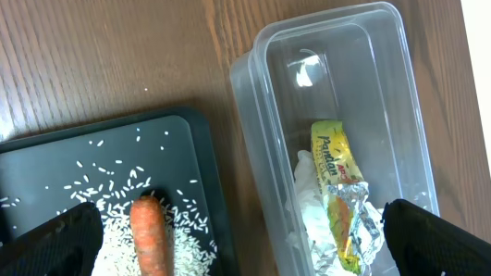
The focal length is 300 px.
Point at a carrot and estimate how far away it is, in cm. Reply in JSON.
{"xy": [147, 220], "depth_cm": 24.9}
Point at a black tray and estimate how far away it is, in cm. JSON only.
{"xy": [23, 169], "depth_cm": 24.3}
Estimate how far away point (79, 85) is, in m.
0.257
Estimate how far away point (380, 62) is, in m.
0.269
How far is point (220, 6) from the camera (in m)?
0.297
